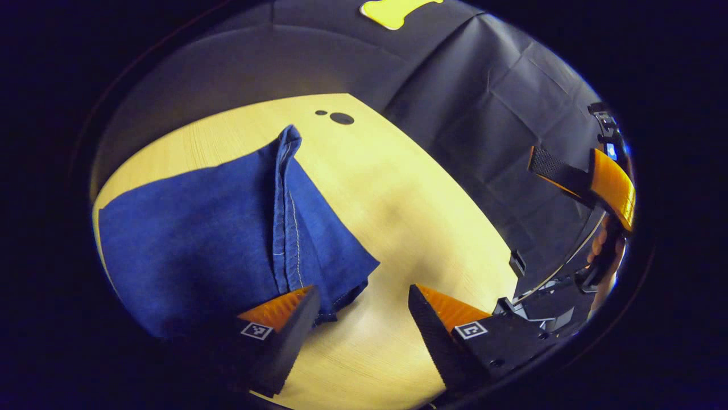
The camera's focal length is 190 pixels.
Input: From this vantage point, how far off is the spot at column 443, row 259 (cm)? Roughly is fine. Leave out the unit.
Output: 27
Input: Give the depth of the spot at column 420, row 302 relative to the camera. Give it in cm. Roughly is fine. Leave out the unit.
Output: 10
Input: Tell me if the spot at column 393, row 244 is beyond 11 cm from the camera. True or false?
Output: true
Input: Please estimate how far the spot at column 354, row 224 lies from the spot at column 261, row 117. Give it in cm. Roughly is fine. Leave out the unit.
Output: 27
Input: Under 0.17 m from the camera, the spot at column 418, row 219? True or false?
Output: false
